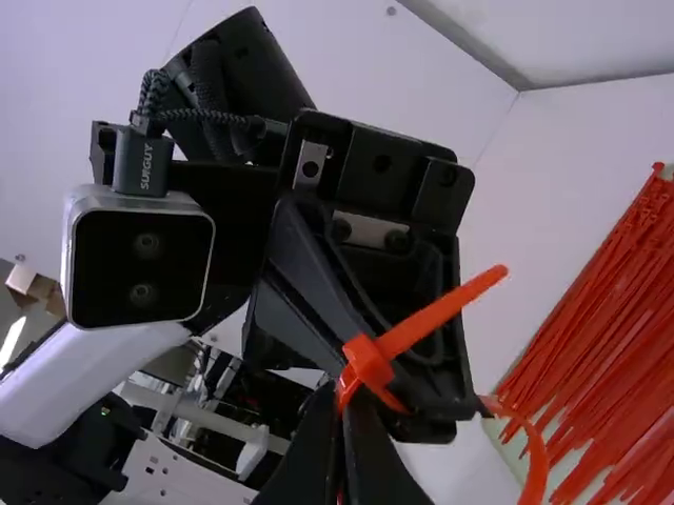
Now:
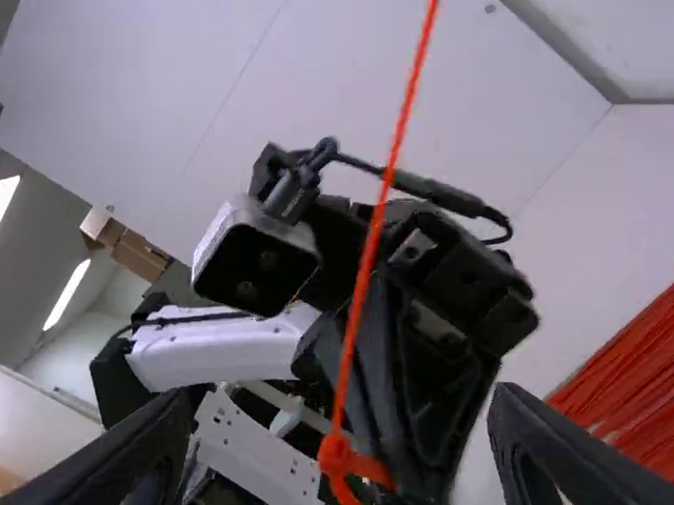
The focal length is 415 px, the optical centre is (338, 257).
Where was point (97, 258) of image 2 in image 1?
[33, 313]
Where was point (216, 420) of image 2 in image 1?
[149, 470]
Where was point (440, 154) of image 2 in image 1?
hidden
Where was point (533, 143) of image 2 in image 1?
[453, 137]
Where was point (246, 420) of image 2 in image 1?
[186, 464]
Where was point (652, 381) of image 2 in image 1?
[591, 350]
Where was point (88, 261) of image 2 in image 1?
[24, 318]
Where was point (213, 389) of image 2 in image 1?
[143, 437]
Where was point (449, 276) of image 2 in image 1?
moved
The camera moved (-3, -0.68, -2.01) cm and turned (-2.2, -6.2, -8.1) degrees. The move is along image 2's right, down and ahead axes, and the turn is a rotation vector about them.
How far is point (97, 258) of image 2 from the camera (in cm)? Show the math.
Match in image 1: (33, 313)
Lens distortion: small
With the camera's turn undone = (33, 313) rotated by (2.2, 6.2, 8.1) degrees = (95, 256)
Parallax in x = 95 - 97 = -2 px, too small to triangulate
Depth: about 365.2 cm
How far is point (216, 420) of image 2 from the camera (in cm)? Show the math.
Match in image 1: (149, 470)
Lens distortion: small
With the camera's turn undone = (149, 470) rotated by (2.2, 6.2, 8.1) degrees = (179, 418)
Parallax in x = 179 - 216 = -37 px
Pixels from centre = 179 - 338 = -159 px
Depth = (focal length * move right - pixels from centre * move ahead) / parallax = (415 * (-3) - (-159) * (-2.01)) / (-37) = (-1245 - 319.59) / (-37) = -1564.59 / (-37) = 42.3 cm
